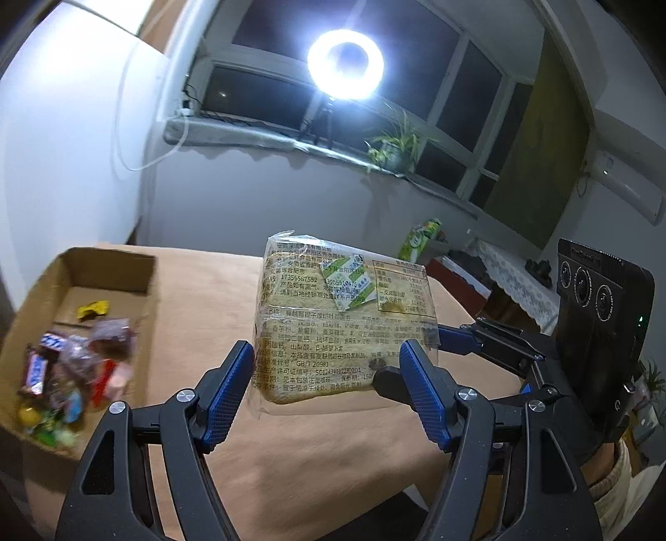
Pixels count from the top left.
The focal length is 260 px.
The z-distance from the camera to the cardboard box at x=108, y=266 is 25 cm.
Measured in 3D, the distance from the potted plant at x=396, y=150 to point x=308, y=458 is 98 cm.
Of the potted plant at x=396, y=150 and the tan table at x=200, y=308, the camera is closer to the tan table.
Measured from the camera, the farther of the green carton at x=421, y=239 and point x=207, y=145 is the green carton at x=421, y=239.
